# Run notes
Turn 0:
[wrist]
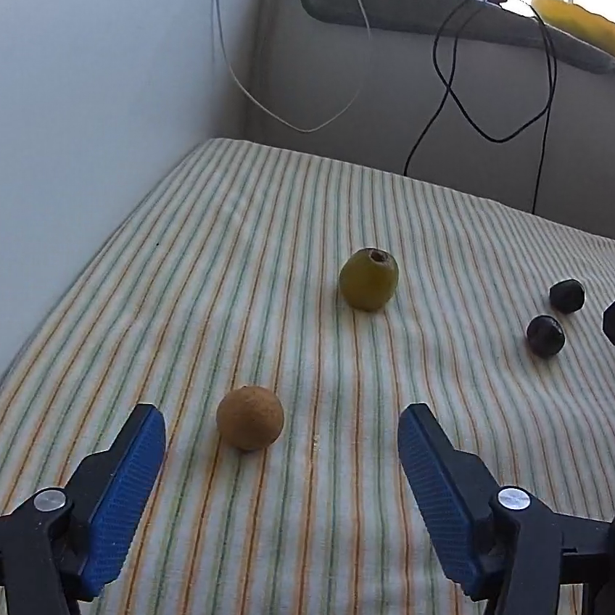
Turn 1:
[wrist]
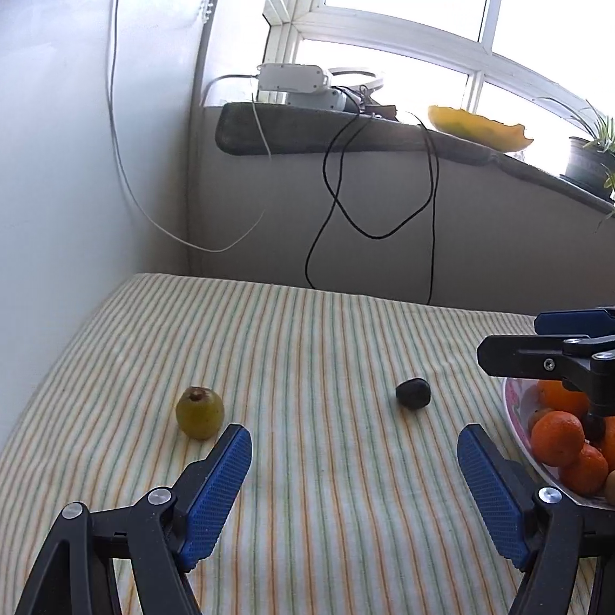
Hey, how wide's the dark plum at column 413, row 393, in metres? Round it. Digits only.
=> 0.03
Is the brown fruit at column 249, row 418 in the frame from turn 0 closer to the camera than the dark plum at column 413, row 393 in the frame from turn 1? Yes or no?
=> yes
